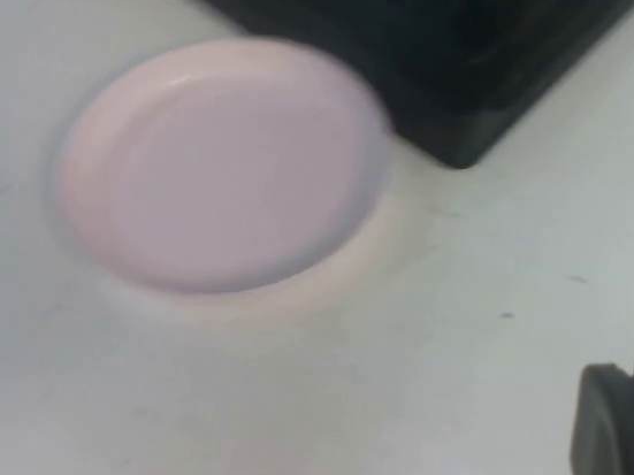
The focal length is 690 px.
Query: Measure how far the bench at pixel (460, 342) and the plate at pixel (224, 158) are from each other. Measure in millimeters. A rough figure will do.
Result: ~184mm
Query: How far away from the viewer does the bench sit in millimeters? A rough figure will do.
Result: ~365mm
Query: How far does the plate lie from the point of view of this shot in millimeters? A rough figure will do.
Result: ~427mm
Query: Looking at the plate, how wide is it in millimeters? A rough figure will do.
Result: ~195mm
